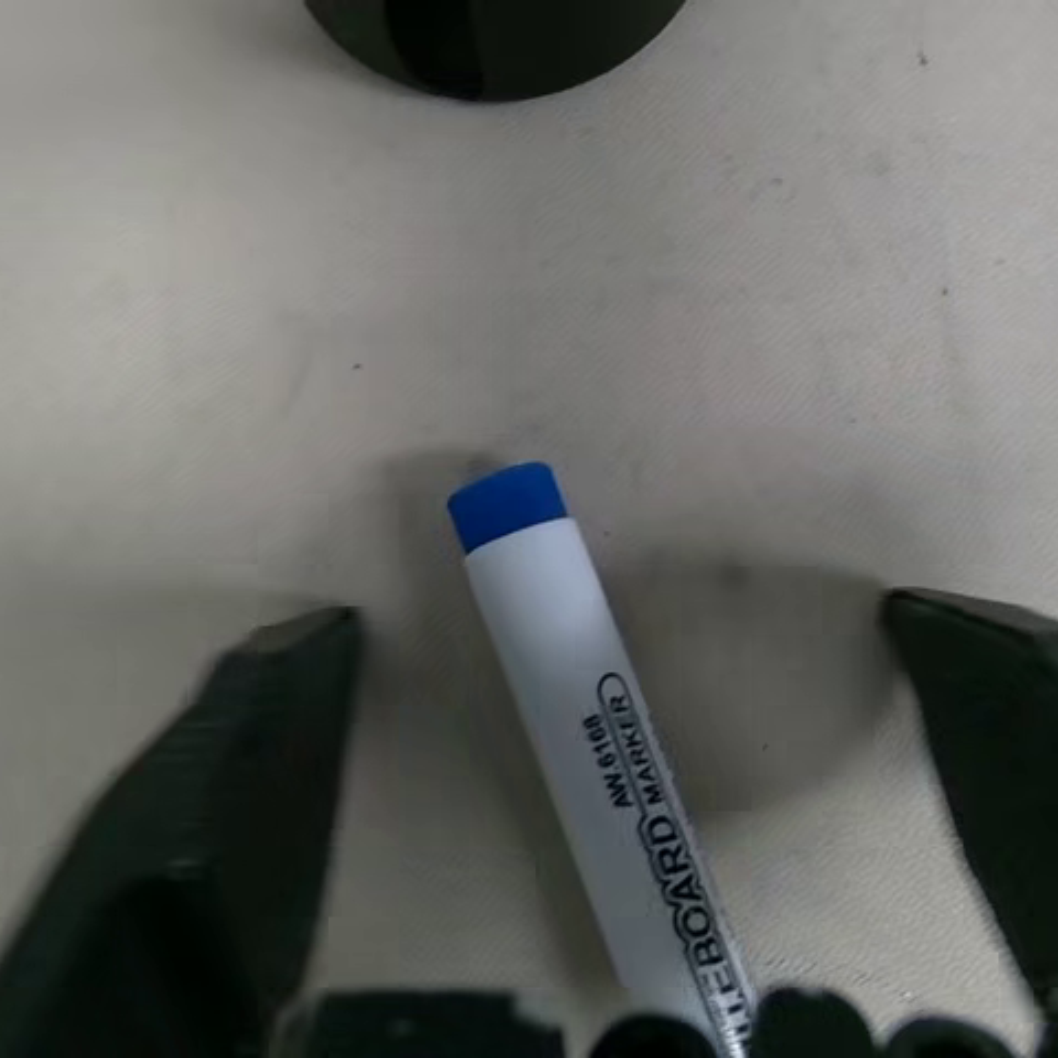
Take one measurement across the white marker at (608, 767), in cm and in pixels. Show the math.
Actual span ≈ 1.3 cm
Edge pixels: (549, 791), (660, 748)
Span in pixels = √((660 - 549)² + (791 - 748)²) = 119 px
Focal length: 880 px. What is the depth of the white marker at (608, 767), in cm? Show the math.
Distance = focal length × actual span / span in pixels = 880 × 1.3 / 119 = 9.6 cm
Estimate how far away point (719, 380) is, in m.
0.11
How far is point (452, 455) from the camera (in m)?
0.11
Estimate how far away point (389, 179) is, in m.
0.12
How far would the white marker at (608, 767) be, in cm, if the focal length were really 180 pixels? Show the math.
Distance = focal length × actual span / span in pixels = 180 × 1.3 / 119 = 2.0 cm
